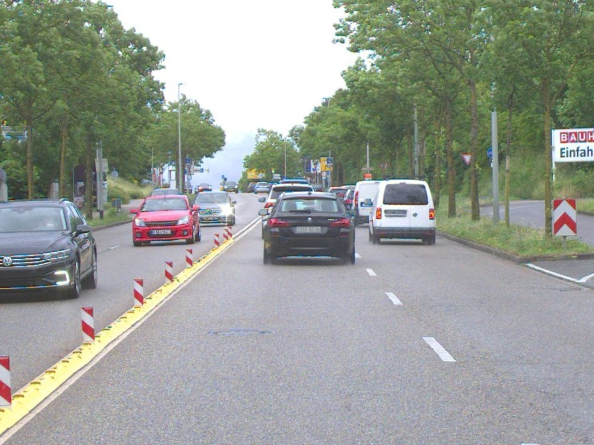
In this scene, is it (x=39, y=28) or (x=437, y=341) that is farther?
(x=39, y=28)

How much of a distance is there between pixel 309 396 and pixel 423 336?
6397mm

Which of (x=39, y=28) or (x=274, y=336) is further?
(x=39, y=28)

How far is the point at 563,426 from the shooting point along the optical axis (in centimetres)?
1351

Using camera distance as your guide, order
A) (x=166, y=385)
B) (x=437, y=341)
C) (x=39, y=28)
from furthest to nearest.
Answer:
(x=39, y=28)
(x=437, y=341)
(x=166, y=385)

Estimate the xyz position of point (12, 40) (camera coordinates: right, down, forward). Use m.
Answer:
(-8.64, -5.49, 62.09)

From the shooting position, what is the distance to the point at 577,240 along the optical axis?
143 feet

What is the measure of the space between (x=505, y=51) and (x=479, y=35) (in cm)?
985

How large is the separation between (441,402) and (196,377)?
289 cm

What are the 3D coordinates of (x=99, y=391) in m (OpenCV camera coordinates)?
(-1.52, 1.30, 15.74)

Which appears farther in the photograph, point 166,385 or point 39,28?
point 39,28

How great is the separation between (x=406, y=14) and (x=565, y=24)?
1867cm

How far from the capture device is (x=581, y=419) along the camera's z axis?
46.1 ft

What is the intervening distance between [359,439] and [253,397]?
277 cm

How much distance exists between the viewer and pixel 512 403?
14.9 metres

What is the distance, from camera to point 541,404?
592 inches

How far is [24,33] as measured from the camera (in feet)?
180

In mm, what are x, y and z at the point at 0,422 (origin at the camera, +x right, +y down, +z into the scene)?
(-1987, 1328, 13717)

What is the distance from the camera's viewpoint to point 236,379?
54.7 ft

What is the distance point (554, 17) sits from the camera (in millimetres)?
44659

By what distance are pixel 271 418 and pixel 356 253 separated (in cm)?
2657

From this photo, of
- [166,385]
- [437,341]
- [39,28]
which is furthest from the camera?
[39,28]

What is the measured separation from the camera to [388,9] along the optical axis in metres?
63.5
